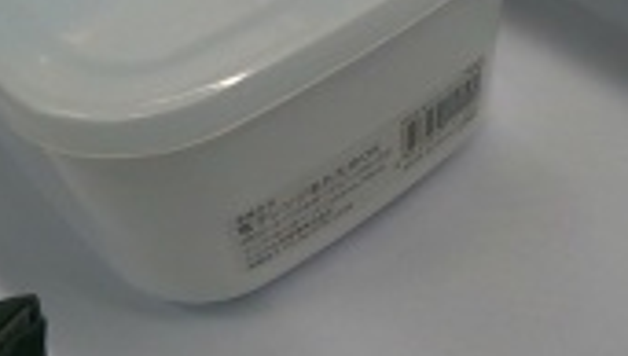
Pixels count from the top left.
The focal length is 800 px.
Of the surface at [284, 273] and the container at [214, 45], the one sitting further away is the surface at [284, 273].
The surface at [328, 1] sits 5.6 in from the camera.
Depth comparison of the surface at [82, 111] and the surface at [424, 339]: the farther is the surface at [424, 339].
The camera is separated from the surface at [530, 27] by 9.2 in.
The z-distance from the camera to the surface at [93, 291] is 7.4 in.
The range from the camera to the surface at [86, 255] is 7.7 in.
